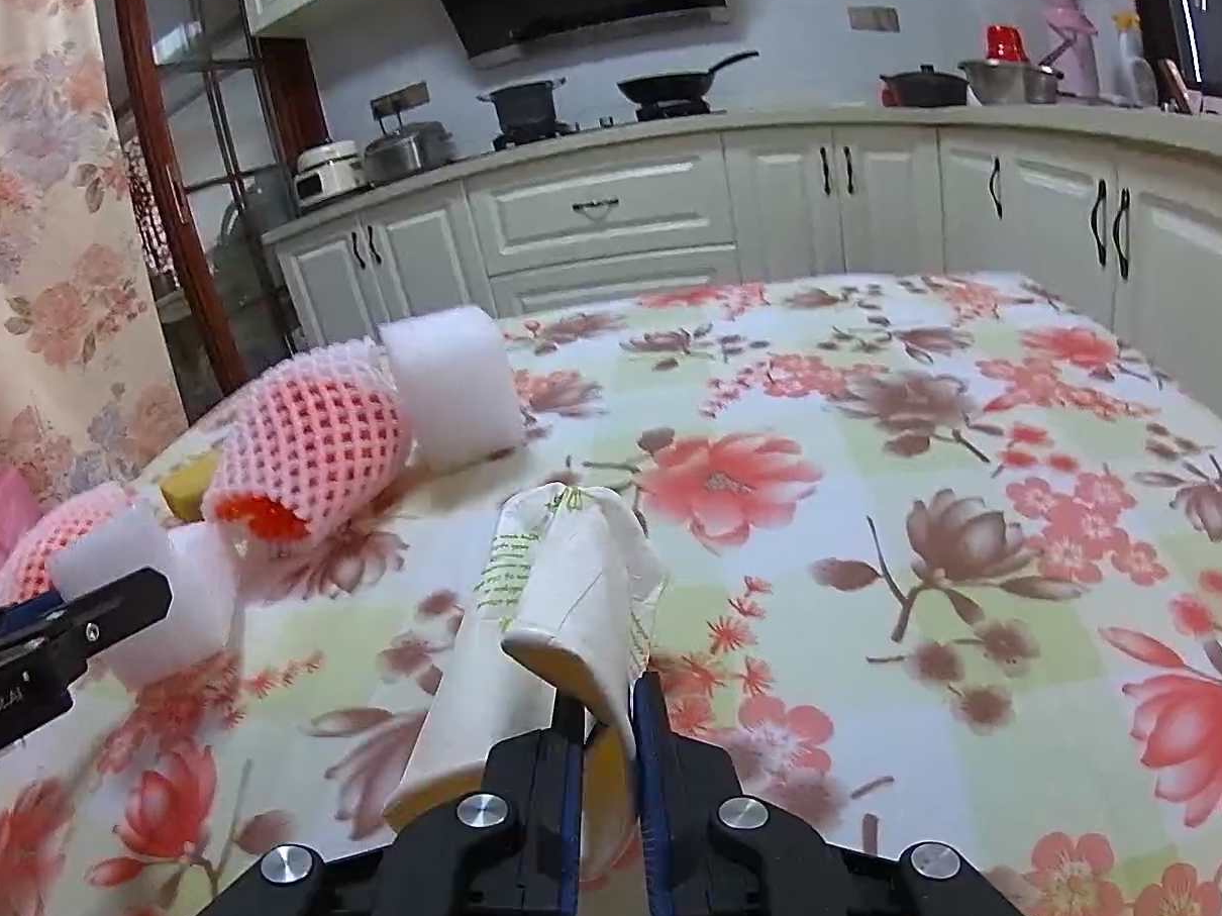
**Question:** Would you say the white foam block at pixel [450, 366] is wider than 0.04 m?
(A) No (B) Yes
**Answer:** B

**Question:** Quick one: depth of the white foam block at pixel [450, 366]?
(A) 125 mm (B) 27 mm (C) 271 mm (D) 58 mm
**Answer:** C

